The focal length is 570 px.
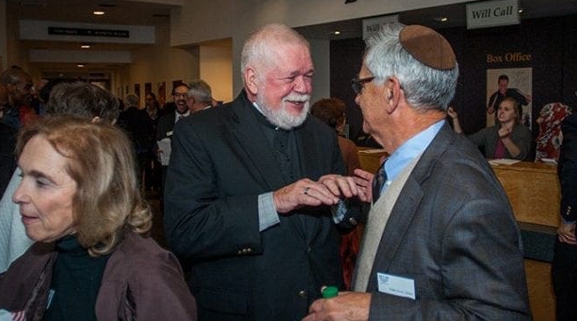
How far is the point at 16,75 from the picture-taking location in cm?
481

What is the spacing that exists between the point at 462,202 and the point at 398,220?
178mm

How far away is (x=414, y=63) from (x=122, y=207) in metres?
0.85

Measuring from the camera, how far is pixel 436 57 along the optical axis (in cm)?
147

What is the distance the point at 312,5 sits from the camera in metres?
8.67

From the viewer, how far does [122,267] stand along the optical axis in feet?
4.54

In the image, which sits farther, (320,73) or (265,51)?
(320,73)

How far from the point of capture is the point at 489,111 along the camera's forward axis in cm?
819

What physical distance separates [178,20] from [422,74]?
40.2 feet

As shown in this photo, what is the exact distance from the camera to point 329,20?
8372mm

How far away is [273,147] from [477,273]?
3.54ft

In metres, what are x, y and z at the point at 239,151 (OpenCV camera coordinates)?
(-0.18, -0.03, 2.11)

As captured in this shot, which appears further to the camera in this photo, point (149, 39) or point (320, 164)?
point (149, 39)

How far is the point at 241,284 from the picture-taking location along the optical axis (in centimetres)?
206

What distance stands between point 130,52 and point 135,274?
775 inches

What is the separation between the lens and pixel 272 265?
2.05 m

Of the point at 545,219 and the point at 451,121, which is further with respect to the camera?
the point at 451,121

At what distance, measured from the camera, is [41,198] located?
144 cm

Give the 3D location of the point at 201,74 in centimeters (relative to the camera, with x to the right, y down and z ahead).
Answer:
(-199, -198, 1315)

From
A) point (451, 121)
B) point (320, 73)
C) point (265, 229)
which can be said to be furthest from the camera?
point (320, 73)

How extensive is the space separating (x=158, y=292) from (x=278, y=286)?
75 cm

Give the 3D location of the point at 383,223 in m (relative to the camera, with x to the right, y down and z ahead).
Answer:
(0.25, 0.17, 1.51)

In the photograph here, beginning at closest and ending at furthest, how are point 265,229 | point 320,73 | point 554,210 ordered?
1. point 265,229
2. point 554,210
3. point 320,73
